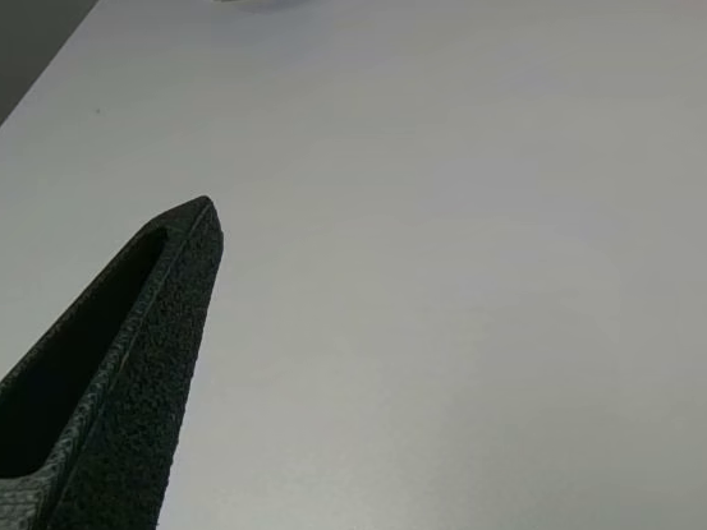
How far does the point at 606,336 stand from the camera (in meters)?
0.268

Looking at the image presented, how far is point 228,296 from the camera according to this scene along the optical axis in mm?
333

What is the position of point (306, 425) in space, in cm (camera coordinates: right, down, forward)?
(-1.4, 5.2, 27.6)

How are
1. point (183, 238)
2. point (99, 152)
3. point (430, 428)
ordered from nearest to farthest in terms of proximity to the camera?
point (183, 238)
point (430, 428)
point (99, 152)

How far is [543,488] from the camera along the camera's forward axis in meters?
0.235

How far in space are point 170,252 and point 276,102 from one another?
33.6 centimetres

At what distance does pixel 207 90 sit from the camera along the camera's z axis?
18.22 inches

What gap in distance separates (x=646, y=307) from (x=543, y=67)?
172 millimetres

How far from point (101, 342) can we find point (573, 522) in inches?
6.60

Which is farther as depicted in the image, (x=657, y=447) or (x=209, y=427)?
(x=209, y=427)

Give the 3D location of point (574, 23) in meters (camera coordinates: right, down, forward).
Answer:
(0.119, -0.130, 0.428)

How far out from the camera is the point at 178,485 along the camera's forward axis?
0.894 feet

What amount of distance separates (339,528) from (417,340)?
72 mm

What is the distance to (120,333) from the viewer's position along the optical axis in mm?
97

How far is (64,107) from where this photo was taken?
1.598ft

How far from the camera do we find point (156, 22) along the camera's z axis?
54.8 cm

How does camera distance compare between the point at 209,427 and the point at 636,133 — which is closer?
the point at 209,427

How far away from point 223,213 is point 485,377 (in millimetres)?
156

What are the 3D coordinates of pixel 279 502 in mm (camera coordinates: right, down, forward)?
(-21, 72, 257)

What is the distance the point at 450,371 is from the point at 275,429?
6.0cm

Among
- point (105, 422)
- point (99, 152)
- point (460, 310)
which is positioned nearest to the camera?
point (105, 422)

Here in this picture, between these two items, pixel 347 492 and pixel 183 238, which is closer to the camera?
pixel 183 238

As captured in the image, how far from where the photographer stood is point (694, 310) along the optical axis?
0.873 feet
